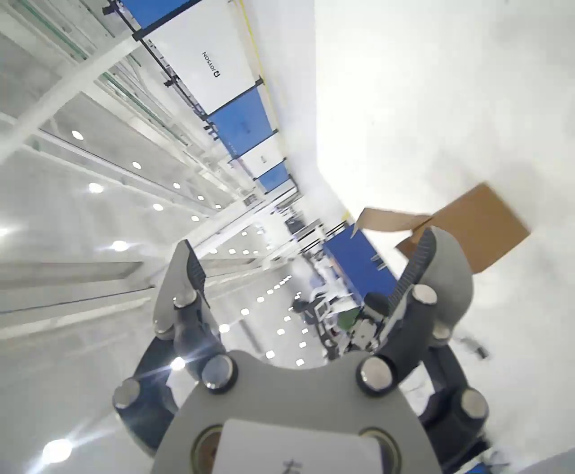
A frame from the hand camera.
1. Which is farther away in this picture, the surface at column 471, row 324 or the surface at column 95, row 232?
surface at column 95, row 232
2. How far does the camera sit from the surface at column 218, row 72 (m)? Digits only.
2.99
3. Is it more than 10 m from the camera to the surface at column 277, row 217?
no
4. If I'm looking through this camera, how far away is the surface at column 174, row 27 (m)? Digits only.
2.22
